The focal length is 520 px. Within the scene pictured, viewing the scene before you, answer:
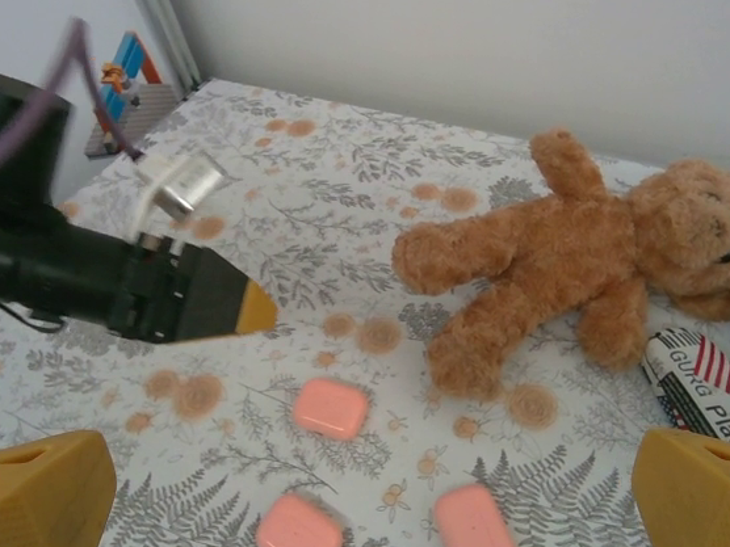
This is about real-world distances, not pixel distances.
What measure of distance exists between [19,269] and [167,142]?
50.7 centimetres

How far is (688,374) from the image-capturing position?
0.379 m

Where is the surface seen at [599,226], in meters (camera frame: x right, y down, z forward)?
(0.192, -0.039, 0.421)

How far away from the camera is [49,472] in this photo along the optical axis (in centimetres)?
7.8

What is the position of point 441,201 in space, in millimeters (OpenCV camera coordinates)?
(87, -82, 584)

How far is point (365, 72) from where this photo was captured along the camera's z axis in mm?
738

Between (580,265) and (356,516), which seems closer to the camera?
(356,516)

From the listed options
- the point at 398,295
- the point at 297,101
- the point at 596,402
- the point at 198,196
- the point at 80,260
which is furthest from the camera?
the point at 297,101

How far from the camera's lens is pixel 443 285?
1.368 feet

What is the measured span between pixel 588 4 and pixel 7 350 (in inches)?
27.65

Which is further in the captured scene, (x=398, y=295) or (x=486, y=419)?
(x=398, y=295)

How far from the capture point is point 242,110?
2.524 ft

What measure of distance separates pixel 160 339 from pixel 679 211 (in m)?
0.391

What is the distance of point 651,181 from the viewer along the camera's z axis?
43.8cm

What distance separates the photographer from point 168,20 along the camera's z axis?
81.0 cm

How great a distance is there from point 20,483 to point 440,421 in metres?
0.378

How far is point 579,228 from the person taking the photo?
42.2 cm

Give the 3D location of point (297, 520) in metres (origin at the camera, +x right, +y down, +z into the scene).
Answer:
(-0.048, 0.177, 0.371)

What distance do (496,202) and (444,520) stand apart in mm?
340

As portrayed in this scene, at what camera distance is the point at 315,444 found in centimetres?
42.6

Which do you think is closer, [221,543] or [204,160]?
[204,160]

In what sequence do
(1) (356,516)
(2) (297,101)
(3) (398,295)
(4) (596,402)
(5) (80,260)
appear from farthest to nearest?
(2) (297,101) → (3) (398,295) → (4) (596,402) → (1) (356,516) → (5) (80,260)

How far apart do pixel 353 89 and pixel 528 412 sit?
545mm
